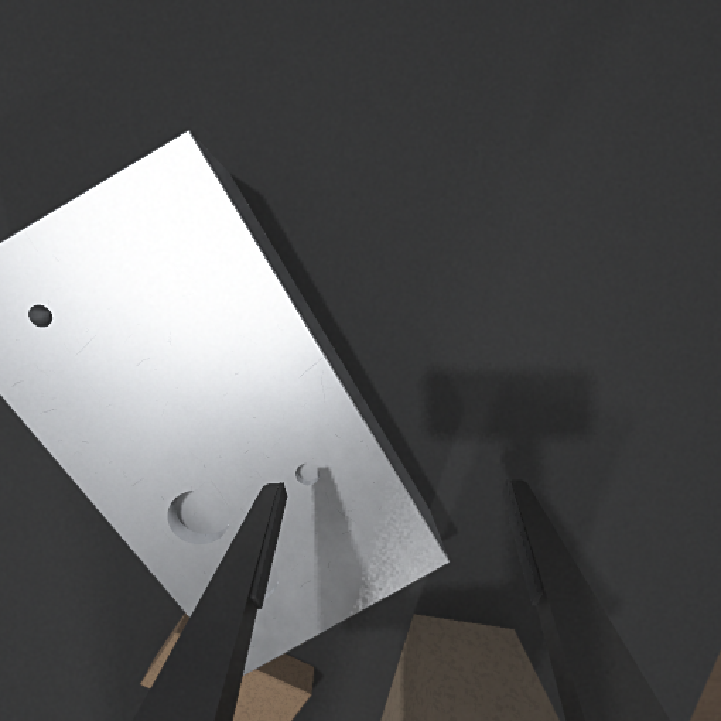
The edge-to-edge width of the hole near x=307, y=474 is 0.3 inches.
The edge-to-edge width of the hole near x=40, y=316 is 0.3 inches.
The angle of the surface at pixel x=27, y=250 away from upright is 90°.
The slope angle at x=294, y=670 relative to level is 90°.
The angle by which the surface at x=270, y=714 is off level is 0°.
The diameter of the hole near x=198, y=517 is 0.9 inches.
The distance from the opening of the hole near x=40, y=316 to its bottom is 0.4 inches.
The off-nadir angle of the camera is 8°.
